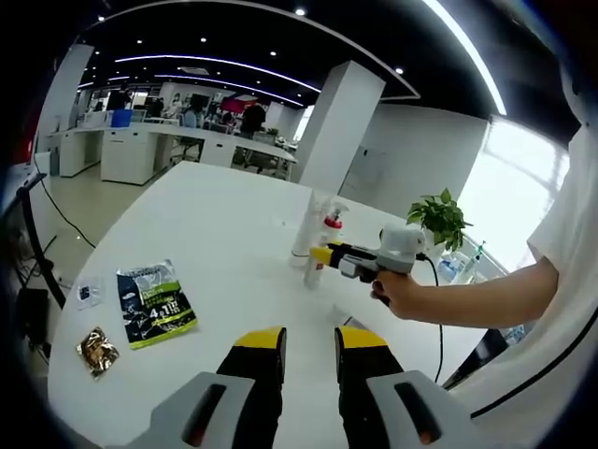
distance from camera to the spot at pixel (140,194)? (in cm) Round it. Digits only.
165
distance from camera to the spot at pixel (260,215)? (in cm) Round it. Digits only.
62
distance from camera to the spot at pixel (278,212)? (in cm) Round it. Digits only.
69
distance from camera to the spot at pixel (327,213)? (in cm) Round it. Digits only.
42
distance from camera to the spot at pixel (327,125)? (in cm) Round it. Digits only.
242
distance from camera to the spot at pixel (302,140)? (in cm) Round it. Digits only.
286
